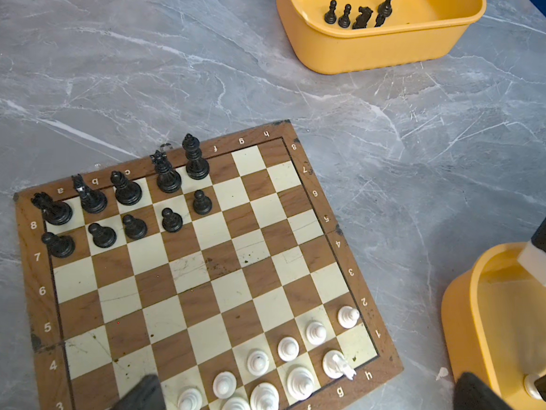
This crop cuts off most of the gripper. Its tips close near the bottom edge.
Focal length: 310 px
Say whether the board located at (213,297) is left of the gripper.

Yes

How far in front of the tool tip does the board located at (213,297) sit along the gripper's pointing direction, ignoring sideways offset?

5.2 inches

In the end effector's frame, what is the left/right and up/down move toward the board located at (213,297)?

Left: 2.9 inches, then down: 3.0 inches

